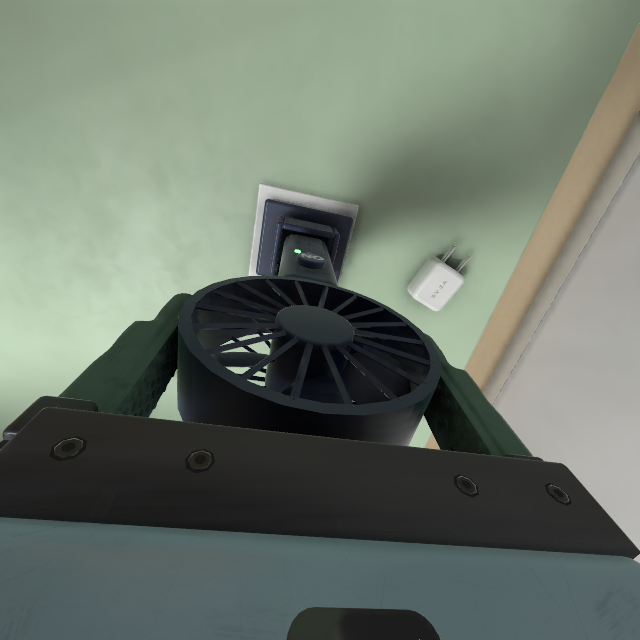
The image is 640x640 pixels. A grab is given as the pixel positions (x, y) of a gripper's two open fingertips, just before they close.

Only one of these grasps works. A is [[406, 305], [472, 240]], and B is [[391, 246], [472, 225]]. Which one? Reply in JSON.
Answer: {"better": "A", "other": "misses"}

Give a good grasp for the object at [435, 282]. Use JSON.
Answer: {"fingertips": [[396, 285], [473, 266]]}

